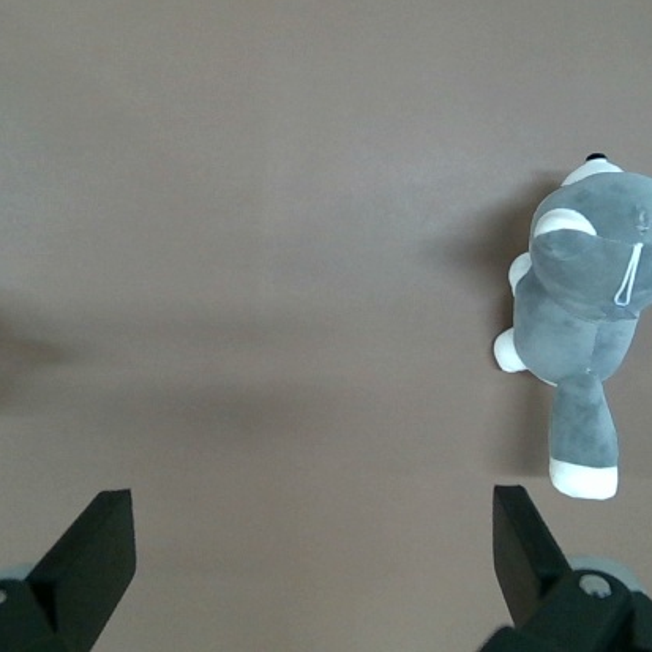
| end effector lateral offset to the toy at 614,242 | Right 0.194m |
| fingers to the toy at 614,242 forward along the gripper's pointing direction | 0.265m |
